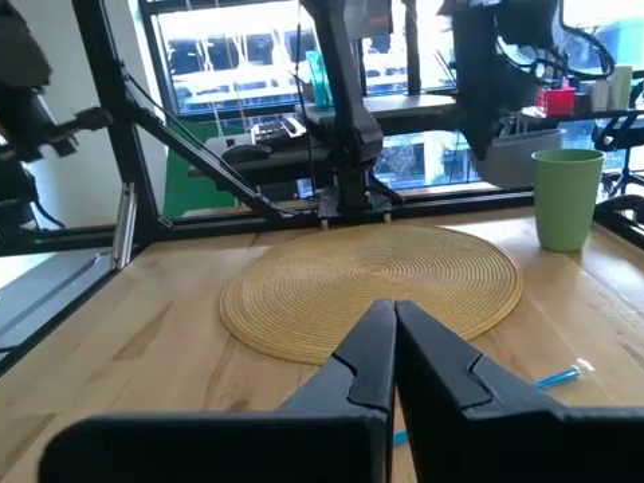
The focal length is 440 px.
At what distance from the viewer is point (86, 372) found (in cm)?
42.8

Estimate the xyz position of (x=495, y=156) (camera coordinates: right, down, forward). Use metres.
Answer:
(0.245, -0.120, 0.596)

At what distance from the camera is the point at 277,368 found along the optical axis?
1.292 ft

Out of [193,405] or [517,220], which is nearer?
[193,405]

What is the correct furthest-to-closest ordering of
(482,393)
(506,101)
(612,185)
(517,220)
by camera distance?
(612,185) → (517,220) → (506,101) → (482,393)

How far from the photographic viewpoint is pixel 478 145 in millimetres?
584

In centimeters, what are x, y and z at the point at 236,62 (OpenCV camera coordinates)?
(-63.2, -134.4, 332.4)

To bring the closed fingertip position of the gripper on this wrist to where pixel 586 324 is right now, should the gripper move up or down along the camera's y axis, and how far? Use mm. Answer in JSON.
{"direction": "down", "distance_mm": 60}

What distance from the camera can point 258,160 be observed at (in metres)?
1.047

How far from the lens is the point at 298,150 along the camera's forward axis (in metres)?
1.086

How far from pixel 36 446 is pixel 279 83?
10.849ft

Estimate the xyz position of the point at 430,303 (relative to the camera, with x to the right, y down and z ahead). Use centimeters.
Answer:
(11.7, 6.7, 46.1)

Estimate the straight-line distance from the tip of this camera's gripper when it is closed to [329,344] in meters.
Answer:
0.317

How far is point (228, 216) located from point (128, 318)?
31.4cm

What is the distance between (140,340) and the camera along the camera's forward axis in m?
0.472

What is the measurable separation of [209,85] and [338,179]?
3.003 metres

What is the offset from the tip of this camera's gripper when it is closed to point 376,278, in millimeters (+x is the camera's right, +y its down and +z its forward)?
(48, 26, 426)

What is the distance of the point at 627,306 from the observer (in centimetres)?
41.1

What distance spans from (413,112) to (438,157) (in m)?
2.331

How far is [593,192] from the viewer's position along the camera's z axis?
0.513 meters

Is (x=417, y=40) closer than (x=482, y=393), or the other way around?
(x=482, y=393)

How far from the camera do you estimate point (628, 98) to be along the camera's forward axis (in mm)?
2092

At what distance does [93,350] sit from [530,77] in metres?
0.585

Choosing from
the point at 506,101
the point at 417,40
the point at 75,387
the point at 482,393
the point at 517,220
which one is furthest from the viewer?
the point at 417,40

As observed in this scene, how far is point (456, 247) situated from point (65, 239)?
2.198 ft

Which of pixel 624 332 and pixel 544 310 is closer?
pixel 624 332

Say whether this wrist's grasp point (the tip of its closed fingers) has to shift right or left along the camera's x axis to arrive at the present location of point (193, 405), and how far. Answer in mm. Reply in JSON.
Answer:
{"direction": "left", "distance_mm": 123}
